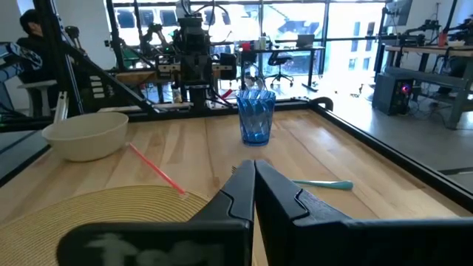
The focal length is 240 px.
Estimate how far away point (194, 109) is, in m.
0.749
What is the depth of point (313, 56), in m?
4.459
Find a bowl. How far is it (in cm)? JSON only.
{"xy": [86, 144], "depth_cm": 47.7}
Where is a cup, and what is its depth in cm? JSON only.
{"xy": [255, 100], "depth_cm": 51.4}
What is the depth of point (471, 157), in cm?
214.0
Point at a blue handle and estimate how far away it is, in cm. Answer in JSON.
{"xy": [337, 185], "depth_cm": 39.8}
